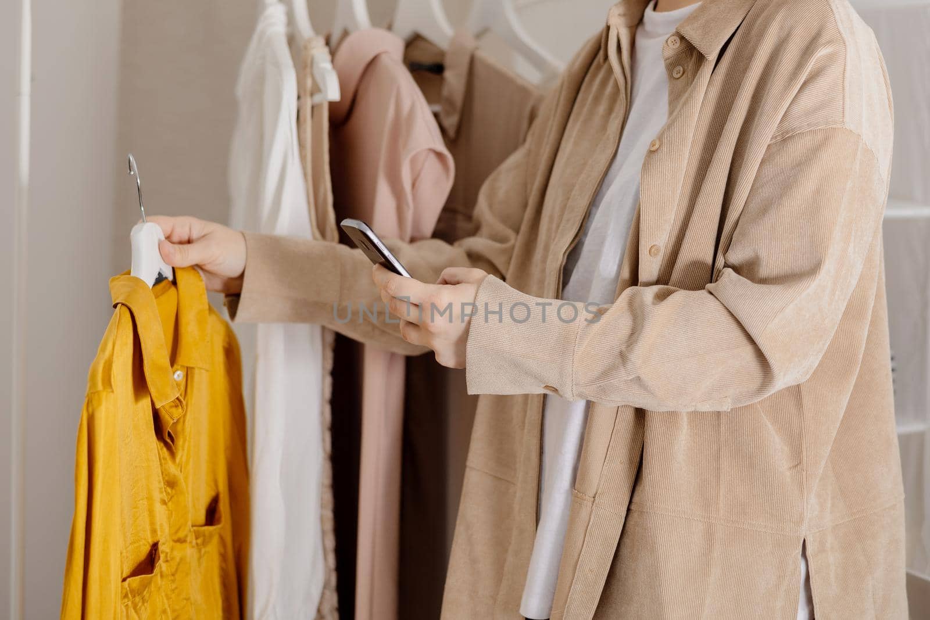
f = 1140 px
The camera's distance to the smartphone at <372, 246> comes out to 117.6 centimeters.
